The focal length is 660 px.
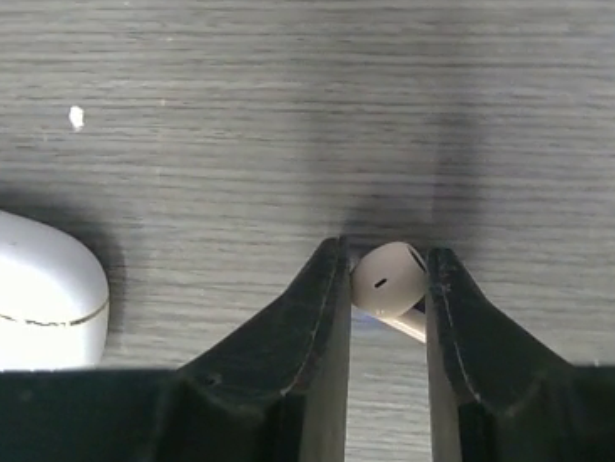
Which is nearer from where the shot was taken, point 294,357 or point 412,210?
point 294,357

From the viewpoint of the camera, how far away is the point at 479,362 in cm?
8.1

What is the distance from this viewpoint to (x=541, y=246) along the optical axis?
141mm

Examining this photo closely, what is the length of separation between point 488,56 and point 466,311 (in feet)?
0.181

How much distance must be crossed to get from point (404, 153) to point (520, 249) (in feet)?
0.111

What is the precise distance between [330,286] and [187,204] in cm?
5.5

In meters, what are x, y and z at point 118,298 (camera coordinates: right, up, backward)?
(-0.047, -0.017, -0.177)

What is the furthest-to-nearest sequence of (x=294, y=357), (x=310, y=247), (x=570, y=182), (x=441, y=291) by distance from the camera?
1. (x=310, y=247)
2. (x=570, y=182)
3. (x=441, y=291)
4. (x=294, y=357)

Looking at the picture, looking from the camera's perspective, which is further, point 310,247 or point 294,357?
point 310,247

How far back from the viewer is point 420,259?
147 mm

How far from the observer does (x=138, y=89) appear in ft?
0.493

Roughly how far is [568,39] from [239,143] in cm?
7.4

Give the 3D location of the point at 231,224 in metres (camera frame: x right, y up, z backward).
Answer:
(-0.018, 0.002, -0.159)

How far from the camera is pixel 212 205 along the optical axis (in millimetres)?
158

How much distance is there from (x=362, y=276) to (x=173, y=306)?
5.3 cm

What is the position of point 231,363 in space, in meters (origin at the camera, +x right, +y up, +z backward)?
(-0.009, -0.016, -0.085)

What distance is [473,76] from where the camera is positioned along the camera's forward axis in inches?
5.10

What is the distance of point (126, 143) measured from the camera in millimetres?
157

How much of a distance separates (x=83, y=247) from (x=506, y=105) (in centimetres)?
10.3

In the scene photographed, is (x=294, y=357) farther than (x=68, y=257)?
No

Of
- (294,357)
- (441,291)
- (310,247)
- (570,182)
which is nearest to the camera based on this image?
(294,357)

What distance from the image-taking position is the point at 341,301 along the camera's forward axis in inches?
4.31

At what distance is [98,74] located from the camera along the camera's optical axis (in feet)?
0.496
